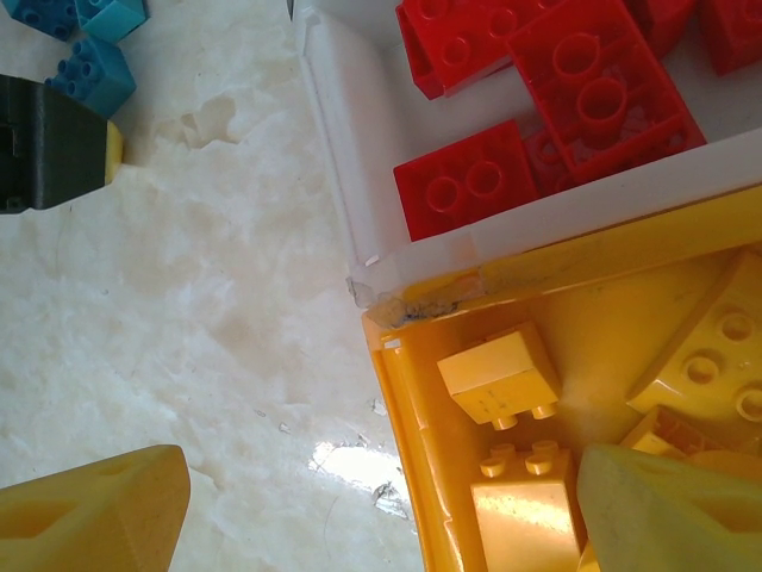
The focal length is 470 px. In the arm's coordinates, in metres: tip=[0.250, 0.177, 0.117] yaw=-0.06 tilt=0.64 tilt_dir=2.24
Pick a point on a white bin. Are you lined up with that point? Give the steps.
White bin: pixel (326, 143)
Where the gripper would land if lowered vertically: (479, 396)
Error right in the image ~ -0.057 m
Error up in the image ~ 0.094 m
Image right, in the arm's axes = (cos(yaw), sin(yaw)) = (cos(-0.06), sin(-0.06)) = (0.998, -0.060)
Image up, in the arm's axes = (-sin(yaw), cos(yaw)) = (0.060, 0.998)
Move = error right * image right + error up * image up = -0.057 * (0.998, -0.060) + 0.094 * (0.060, 0.998) = (-0.051, 0.097) m
New position = tip + move = (0.250, 0.177) + (-0.051, 0.097) = (0.199, 0.274) m
Length of the move = sqrt((-0.051)**2 + 0.097**2) = 0.110 m
Lined up (within 0.02 m)? 0.110 >= 0.02, so no
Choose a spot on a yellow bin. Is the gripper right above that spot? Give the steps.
Yellow bin: pixel (410, 395)
Where the gripper would land if lowered vertically: (479, 396)
Error right in the image ~ -0.020 m
Error up in the image ~ 0.002 m
Image right, in the arm's axes = (cos(yaw), sin(yaw)) = (cos(-0.06), sin(-0.06)) = (0.998, -0.060)
Image up, in the arm's axes = (-sin(yaw), cos(yaw)) = (0.060, 0.998)
Move = error right * image right + error up * image up = -0.020 * (0.998, -0.060) + 0.002 * (0.060, 0.998) = (-0.020, 0.003) m
New position = tip + move = (0.250, 0.177) + (-0.020, 0.003) = (0.230, 0.180) m
Length of the move = sqrt((-0.020)**2 + 0.003**2) = 0.02022 m
Lined up (within 0.02 m)? 0.02022 >= 0.02, so no
